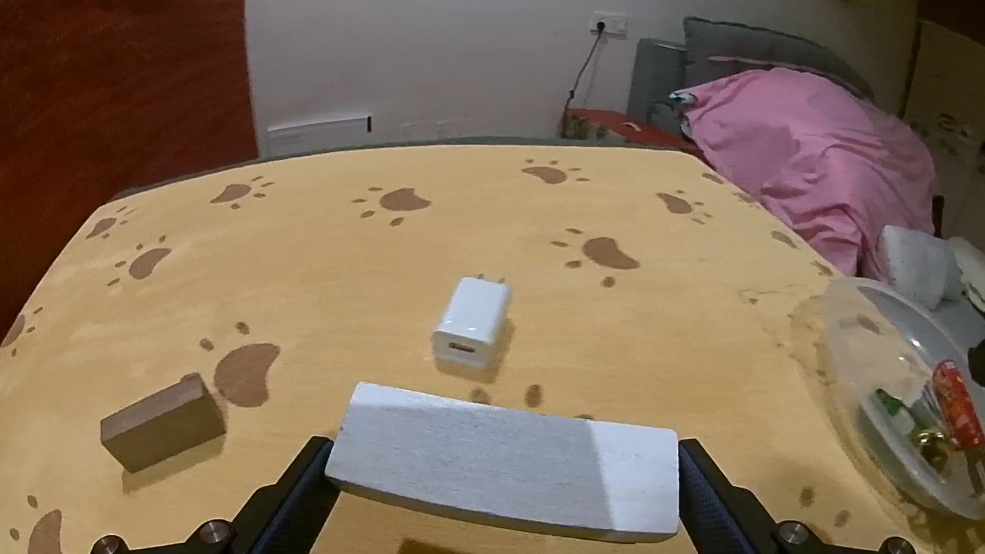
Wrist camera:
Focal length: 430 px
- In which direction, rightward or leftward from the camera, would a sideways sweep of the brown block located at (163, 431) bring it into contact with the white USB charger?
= rightward
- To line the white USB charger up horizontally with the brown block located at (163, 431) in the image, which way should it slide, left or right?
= left
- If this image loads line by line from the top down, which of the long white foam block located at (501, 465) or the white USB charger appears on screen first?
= the white USB charger
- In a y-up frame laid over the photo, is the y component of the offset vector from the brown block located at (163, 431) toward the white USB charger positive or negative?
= positive
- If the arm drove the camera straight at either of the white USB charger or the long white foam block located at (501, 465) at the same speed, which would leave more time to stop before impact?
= the white USB charger
